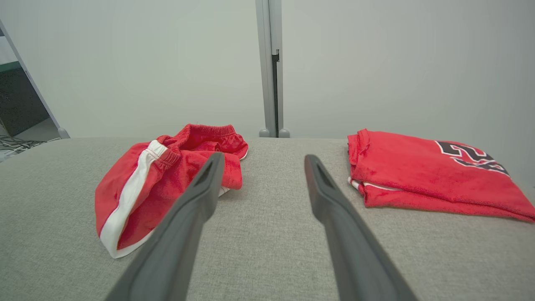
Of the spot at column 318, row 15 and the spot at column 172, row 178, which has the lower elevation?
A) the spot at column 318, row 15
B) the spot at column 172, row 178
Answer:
B
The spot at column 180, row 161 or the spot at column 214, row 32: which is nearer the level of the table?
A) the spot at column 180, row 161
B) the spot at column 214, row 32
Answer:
A
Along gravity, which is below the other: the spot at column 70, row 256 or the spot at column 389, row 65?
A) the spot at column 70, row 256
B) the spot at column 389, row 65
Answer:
A
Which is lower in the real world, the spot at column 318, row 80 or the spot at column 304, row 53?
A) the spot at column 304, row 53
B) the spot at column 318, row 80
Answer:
B
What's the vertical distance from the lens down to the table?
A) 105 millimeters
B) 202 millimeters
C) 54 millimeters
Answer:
B
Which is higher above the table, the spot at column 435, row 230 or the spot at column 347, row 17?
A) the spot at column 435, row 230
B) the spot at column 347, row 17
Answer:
B
